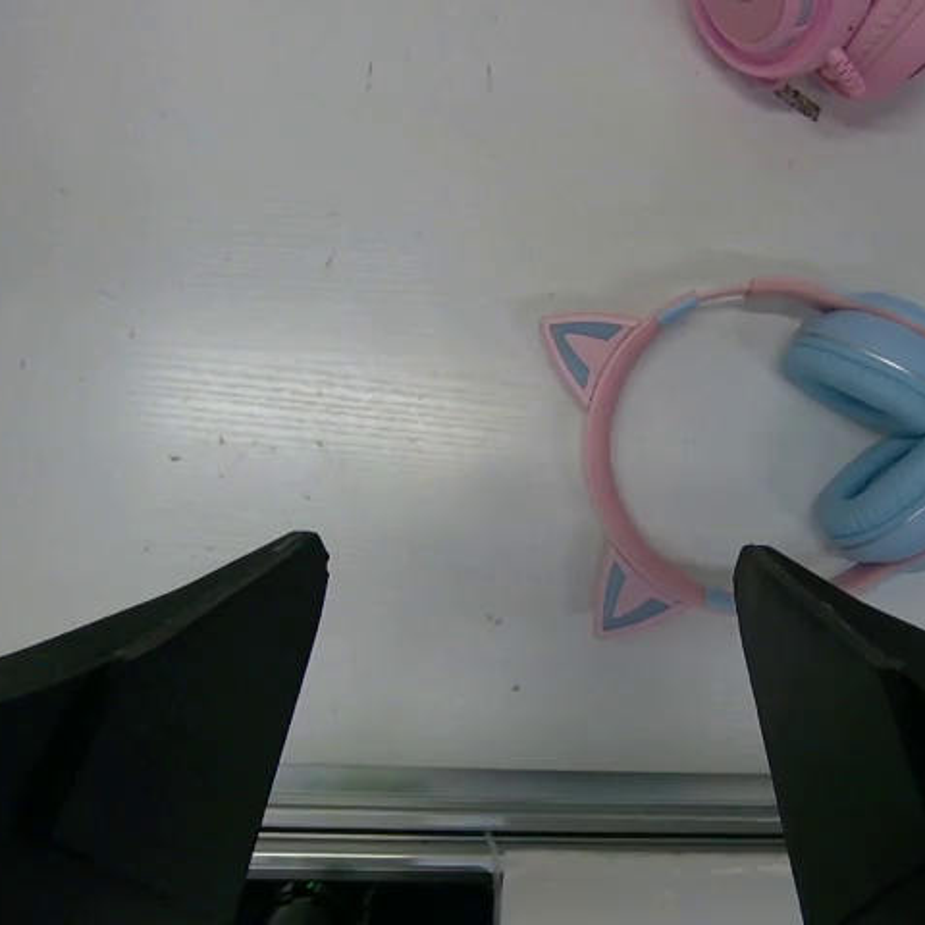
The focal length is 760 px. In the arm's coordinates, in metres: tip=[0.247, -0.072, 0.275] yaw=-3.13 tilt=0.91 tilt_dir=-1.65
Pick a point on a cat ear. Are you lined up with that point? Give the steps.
Cat ear: pixel (581, 342)
Where the gripper would land if lowered straight down: (491, 510)
Error right in the image: about 0.045 m
Error up in the image: about 0.089 m
Image right, in the arm's axes = (cos(yaw), sin(yaw)) = (cos(-3.13), sin(-3.13)) = (-1.000, -0.012)
Image up, in the arm's axes = (-sin(yaw), cos(yaw)) = (0.012, -1.000)
Move = error right * image right + error up * image up = 0.045 * (-1.000, -0.012) + 0.089 * (0.012, -1.000) = (-0.044, -0.090) m
Goal = tip + move = (0.247, -0.072) + (-0.044, -0.090) = (0.203, -0.162) m
Length of the move = sqrt((-0.044)^2 + (-0.090)^2) = 0.100 m
Lined up (within 0.02 m)? 0.100 >= 0.02, so no
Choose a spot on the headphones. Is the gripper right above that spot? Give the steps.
Headphones: pixel (875, 357)
Where the gripper would land if lowered straight down: (491, 510)
Error right in the image: about 0.179 m
Error up in the image: about 0.076 m
Image right, in the arm's axes = (cos(yaw), sin(yaw)) = (cos(-3.13), sin(-3.13)) = (-1.000, -0.012)
Image up, in the arm's axes = (-sin(yaw), cos(yaw)) = (0.012, -1.000)
Move = error right * image right + error up * image up = 0.179 * (-1.000, -0.012) + 0.076 * (0.012, -1.000) = (-0.178, -0.078) m
Goal = tip + move = (0.247, -0.072) + (-0.178, -0.078) = (0.069, -0.150) m
Length of the move = sqrt((-0.178)^2 + (-0.078)^2) = 0.194 m
Lined up (within 0.02 m)? 0.194 >= 0.02, so no
